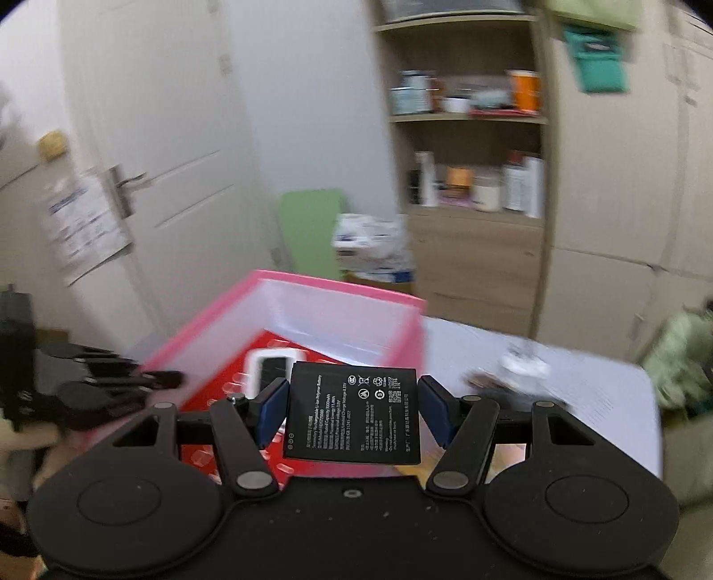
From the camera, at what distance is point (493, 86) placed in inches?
33.46

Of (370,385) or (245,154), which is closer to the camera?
(370,385)

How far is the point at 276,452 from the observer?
27.4cm

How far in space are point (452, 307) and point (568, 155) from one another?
650 mm

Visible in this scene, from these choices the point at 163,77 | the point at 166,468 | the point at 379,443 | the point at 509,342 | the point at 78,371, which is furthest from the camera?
the point at 163,77

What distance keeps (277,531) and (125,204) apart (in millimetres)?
1299

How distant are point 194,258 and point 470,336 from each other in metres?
1.25

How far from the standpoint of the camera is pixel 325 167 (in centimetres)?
141.3

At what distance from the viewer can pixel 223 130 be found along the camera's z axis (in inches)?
50.50

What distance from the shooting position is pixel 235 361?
360 millimetres

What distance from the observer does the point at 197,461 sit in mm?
253

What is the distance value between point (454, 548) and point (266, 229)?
5.745ft

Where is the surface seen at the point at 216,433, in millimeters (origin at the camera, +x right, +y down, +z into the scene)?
(-34, 31, 75)

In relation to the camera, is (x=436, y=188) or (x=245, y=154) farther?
(x=245, y=154)

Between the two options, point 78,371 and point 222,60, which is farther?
point 222,60

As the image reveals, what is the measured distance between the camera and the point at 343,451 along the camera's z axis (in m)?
0.12

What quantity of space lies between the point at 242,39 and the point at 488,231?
1.40m

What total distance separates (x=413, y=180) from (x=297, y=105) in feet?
2.29

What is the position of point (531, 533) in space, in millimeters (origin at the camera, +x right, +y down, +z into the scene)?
(29, 36, 39)

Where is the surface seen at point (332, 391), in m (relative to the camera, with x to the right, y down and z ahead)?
(-0.008, 0.031, 0.128)

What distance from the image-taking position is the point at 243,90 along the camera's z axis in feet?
4.31

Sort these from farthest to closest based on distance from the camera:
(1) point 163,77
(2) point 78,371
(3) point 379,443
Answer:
(1) point 163,77
(2) point 78,371
(3) point 379,443

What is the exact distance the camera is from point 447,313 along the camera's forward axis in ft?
3.82
